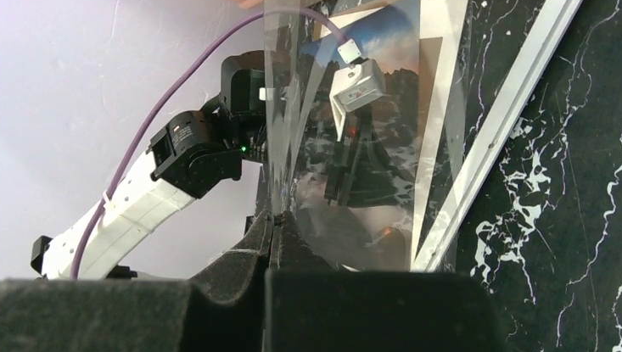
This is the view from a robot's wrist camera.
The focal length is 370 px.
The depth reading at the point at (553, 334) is 35.1 centimeters.
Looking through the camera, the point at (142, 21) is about 68.6 centimeters away.
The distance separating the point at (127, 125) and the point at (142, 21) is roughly 20.4 centimeters.
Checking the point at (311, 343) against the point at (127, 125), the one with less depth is the point at (311, 343).
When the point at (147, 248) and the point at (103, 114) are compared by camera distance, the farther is the point at (147, 248).
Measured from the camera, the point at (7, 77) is 60.5 centimeters away.
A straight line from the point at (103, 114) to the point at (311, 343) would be 79.2 centimeters long.
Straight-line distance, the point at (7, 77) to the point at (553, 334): 85.5 centimeters.
